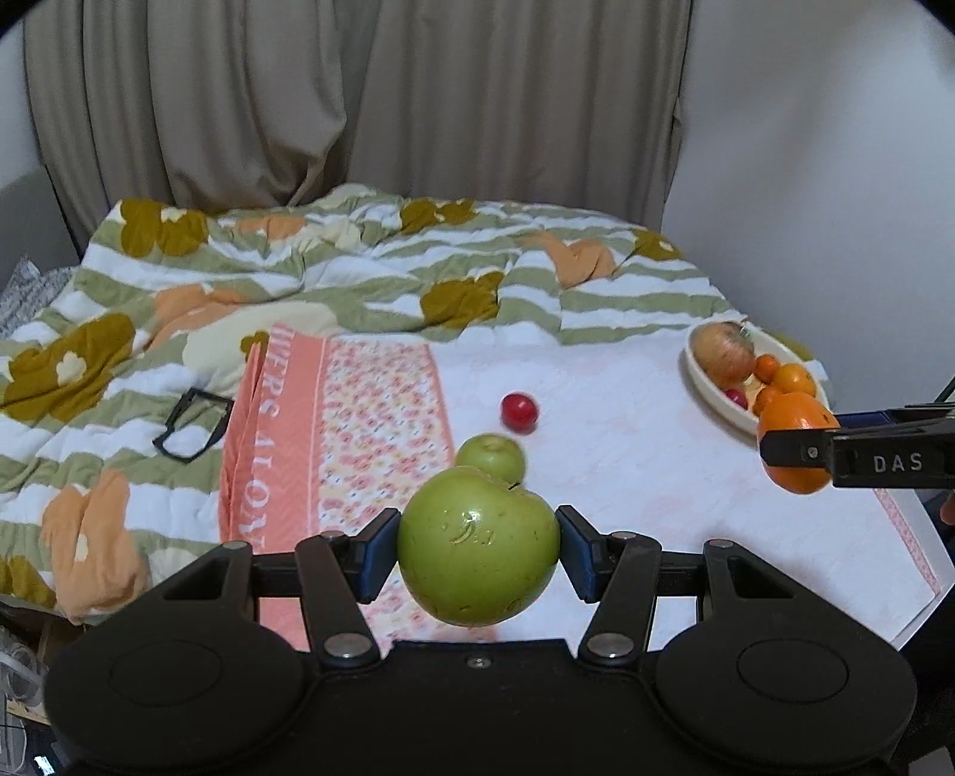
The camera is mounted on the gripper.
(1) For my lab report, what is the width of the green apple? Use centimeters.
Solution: 4.8cm
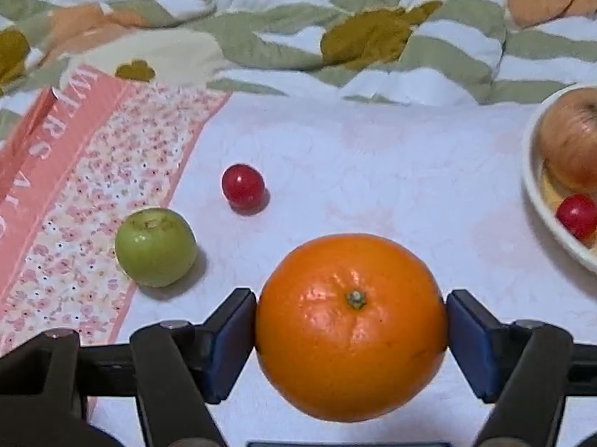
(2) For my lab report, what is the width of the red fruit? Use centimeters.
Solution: 3.0cm
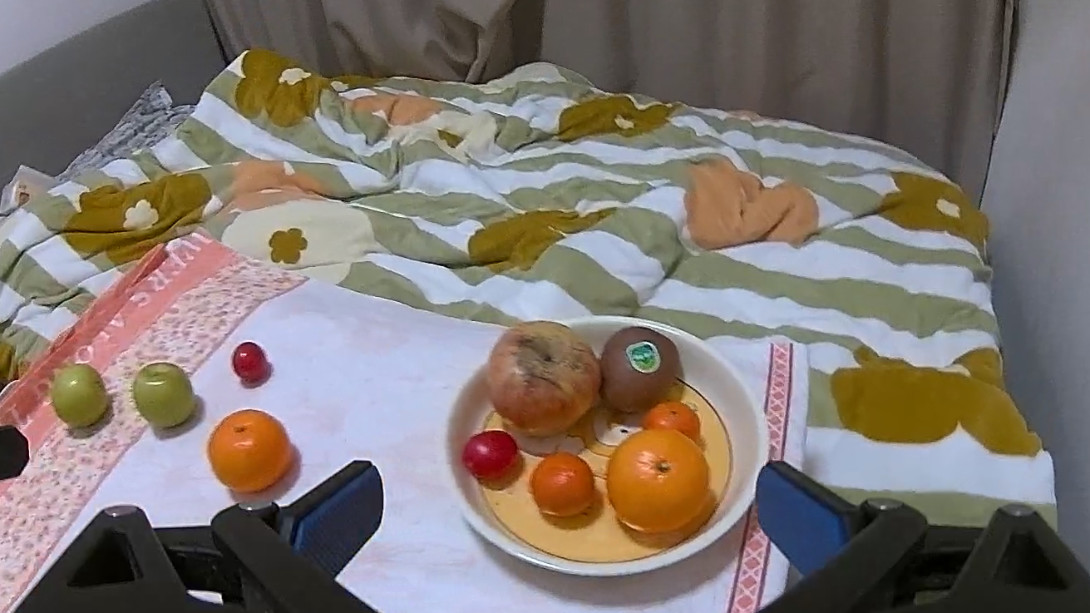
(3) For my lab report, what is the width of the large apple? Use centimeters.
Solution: 7.0cm
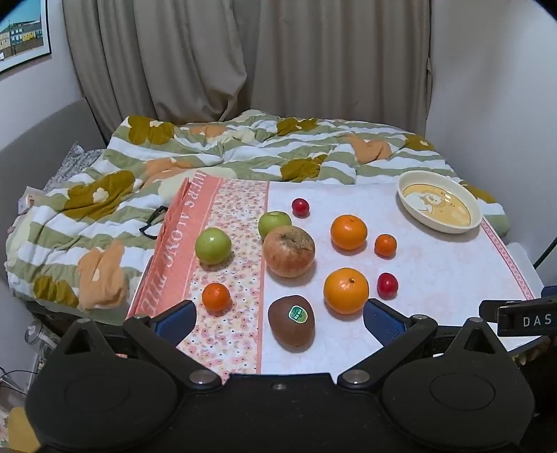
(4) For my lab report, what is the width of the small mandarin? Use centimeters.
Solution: 3.7cm
